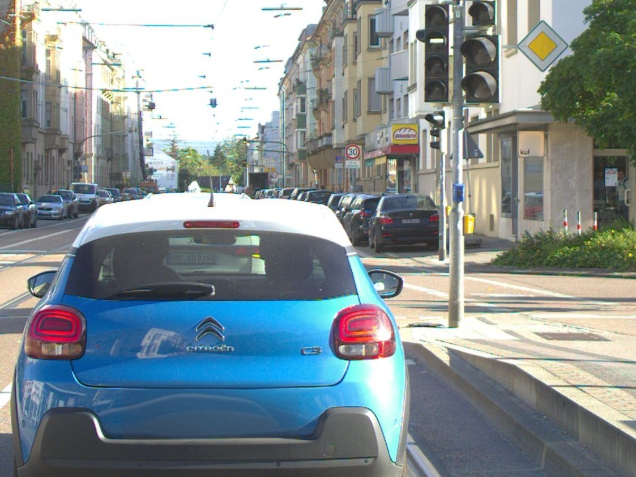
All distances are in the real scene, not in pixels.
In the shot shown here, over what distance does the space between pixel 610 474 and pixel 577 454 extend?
2.40ft

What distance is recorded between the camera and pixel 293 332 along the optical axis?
779 cm

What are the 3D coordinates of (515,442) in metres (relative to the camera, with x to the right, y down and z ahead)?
(1.18, 1.21, 11.68)

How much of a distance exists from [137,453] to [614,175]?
5168 cm

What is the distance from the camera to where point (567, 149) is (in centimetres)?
4683

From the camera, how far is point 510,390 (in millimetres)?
13418

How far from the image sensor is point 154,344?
776cm

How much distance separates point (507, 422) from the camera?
41.0 feet

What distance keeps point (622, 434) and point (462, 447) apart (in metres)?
1.88

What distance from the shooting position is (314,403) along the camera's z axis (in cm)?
772

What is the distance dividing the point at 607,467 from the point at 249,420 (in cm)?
273

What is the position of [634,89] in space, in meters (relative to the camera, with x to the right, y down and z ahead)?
(5.98, -2.80, 36.93)

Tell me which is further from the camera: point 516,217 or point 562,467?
point 516,217

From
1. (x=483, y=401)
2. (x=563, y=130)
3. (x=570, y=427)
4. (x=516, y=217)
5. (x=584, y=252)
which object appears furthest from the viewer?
(x=516, y=217)

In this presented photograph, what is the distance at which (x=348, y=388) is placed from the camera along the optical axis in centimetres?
777

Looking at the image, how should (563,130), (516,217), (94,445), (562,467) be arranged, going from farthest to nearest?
(516,217) → (563,130) → (562,467) → (94,445)

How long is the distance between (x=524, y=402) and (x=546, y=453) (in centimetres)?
169

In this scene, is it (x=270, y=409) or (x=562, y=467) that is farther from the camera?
(x=562, y=467)

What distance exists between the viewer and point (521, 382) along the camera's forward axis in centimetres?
1348

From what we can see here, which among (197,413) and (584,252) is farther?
(584,252)

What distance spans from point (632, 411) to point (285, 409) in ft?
11.2

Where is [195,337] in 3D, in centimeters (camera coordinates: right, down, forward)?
(-49, 40, 778)

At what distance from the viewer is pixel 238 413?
7.77 m
